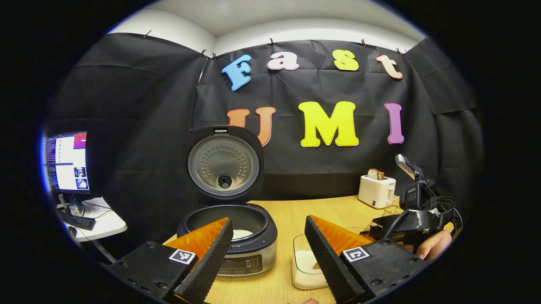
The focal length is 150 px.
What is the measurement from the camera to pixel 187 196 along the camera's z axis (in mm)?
822

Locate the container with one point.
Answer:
(306, 267)

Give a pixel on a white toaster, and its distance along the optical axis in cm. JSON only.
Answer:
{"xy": [377, 191], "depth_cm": 50.5}

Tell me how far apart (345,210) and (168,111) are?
3.821ft

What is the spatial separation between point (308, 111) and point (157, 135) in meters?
0.896

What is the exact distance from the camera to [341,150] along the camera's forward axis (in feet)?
2.375

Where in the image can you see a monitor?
[67,161]

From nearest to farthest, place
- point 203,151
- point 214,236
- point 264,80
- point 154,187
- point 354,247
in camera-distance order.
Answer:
1. point 354,247
2. point 214,236
3. point 203,151
4. point 154,187
5. point 264,80

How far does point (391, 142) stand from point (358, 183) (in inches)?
13.33

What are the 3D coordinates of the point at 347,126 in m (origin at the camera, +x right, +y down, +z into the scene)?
(0.414, -0.161, 0.707)

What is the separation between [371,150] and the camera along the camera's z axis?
2.222ft

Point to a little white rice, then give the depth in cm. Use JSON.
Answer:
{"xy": [242, 233], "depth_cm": 34.3}

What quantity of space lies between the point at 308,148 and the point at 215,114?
633mm

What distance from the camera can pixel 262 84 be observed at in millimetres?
843

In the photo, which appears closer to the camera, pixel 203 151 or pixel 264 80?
pixel 203 151

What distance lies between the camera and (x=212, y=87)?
0.907m

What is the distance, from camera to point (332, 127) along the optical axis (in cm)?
73.0

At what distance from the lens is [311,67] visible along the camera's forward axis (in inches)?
29.55

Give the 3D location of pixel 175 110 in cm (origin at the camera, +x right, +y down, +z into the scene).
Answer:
(-62.1, -31.5, 78.1)

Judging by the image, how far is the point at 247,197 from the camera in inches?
15.25

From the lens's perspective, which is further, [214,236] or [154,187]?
[154,187]
